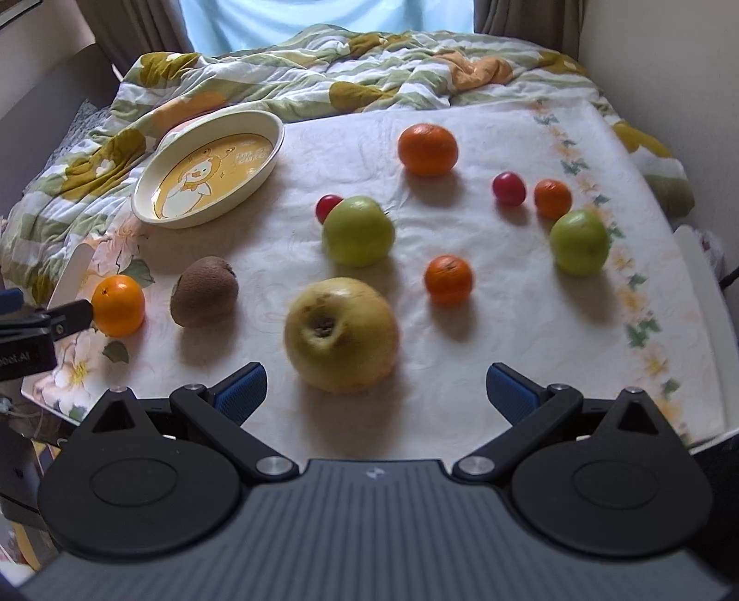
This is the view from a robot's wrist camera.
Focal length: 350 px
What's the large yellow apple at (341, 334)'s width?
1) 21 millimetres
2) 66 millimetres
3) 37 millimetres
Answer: 2)
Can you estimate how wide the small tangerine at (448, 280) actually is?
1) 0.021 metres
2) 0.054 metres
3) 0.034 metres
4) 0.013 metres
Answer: 3)
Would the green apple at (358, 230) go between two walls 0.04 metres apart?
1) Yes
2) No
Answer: 2)
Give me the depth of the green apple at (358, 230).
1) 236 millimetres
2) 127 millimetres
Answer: 1)
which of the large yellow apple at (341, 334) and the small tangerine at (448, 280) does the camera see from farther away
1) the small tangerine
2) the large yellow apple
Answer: 1)
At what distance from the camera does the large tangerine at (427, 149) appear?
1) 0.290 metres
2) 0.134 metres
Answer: 1)
